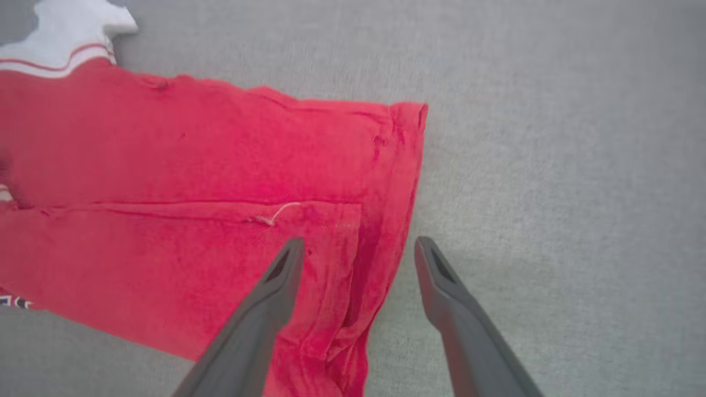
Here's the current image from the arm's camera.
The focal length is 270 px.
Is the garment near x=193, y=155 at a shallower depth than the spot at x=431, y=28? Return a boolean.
true

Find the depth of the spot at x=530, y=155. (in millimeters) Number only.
200

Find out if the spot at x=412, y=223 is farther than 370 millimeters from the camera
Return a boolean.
false

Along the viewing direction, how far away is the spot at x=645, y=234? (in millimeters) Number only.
183

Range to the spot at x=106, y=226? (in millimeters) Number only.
185

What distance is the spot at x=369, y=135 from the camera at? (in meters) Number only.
0.187

